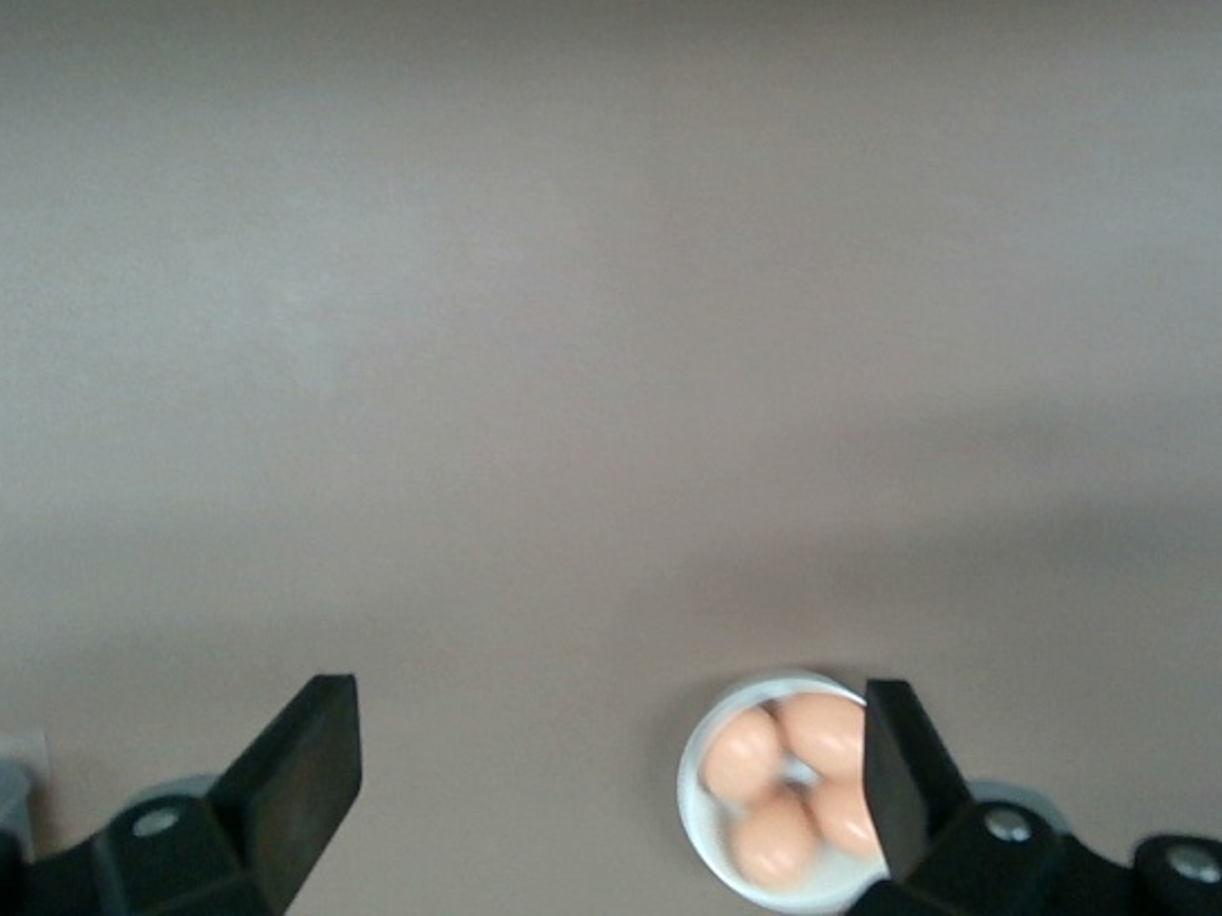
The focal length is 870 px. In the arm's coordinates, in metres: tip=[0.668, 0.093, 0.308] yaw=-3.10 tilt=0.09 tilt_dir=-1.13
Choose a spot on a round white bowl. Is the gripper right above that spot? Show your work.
Round white bowl: at (700, 827)
Spot straight below the gripper: (670, 473)
Error right in the picture ≈ 0.014 m
Error up in the picture ≈ -0.180 m
Picture right, in the arm's axes = (cos(yaw), sin(yaw)) = (cos(-3.10), sin(-3.10)) = (-0.999, -0.042)
Picture up, in the arm's axes = (-sin(yaw), cos(yaw)) = (0.042, -0.999)
Move = error right * picture right + error up * picture up = 0.014 * (-0.999, -0.042) + (-0.180) * (0.042, -0.999) = (-0.022, 0.179) m
New position = tip + move = (0.668, 0.093) + (-0.022, 0.179) = (0.646, 0.272) m
Length of the move = sqrt((-0.022)^2 + 0.179^2) = 0.180 m
Lined up (within 0.02 m)? 0.180 >= 0.02, so no
